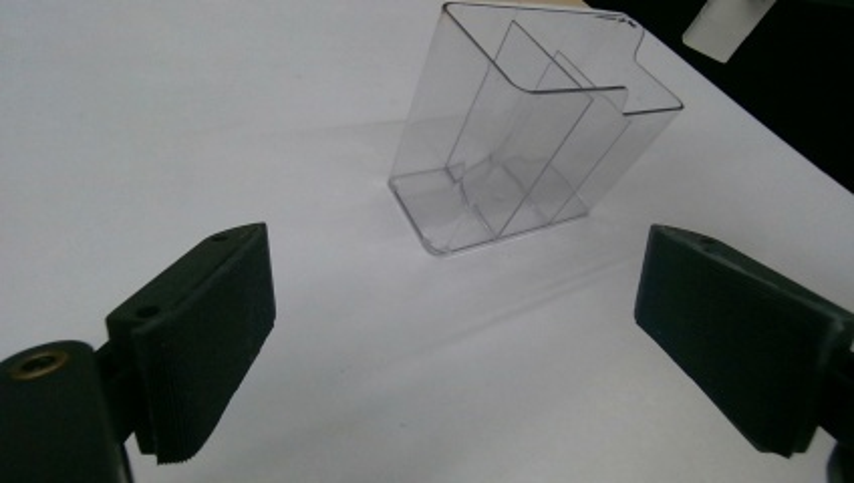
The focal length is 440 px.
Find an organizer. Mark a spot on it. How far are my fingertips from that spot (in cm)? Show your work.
Where the fingertips would meet: at (464, 270), depth ≈ 11.4 cm
Organizer: at (540, 111), depth ≈ 16.4 cm
Ahead = object depth − fingertip depth = 16.4 − 11.4 = 5.0 cm
Right of the fingertips ≈ 3.3 cm
Down from the fingertips ≈ -5.6 cm
Total distance = √(ahead² + right² + down²) = √(5.0² + 3.3² + (-5.6)²) = 8.2 cm
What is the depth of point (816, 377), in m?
0.063
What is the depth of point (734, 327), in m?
0.077
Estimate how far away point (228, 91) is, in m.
0.257
